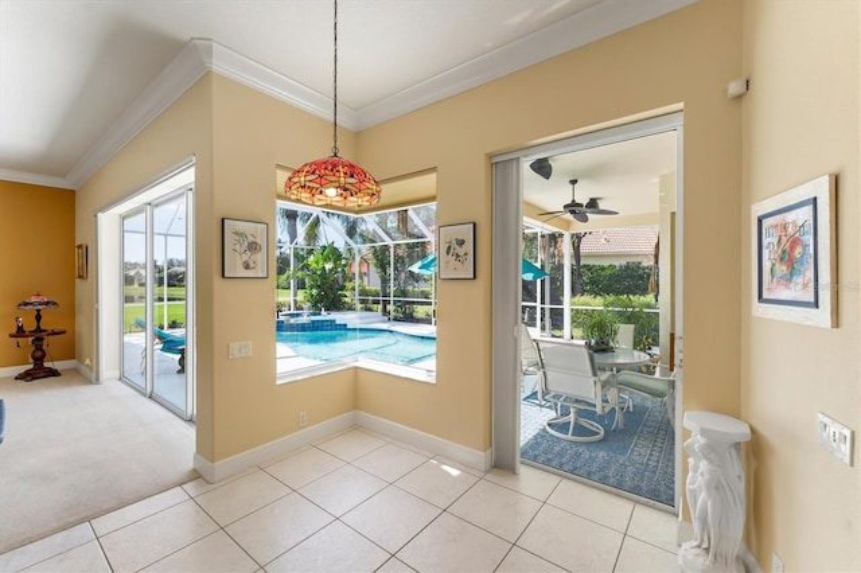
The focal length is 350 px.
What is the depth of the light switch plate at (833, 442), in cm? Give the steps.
Endpoints: (818, 413), (852, 466)
Physical size ≈ 20.6 cm
Size in the image = √((852 − 818)² + (466 − 413)²) = 63 px
Depth = focal length × physical size ÷ size in the image = 350 × 20.6 ÷ 63 = 114.4 cm
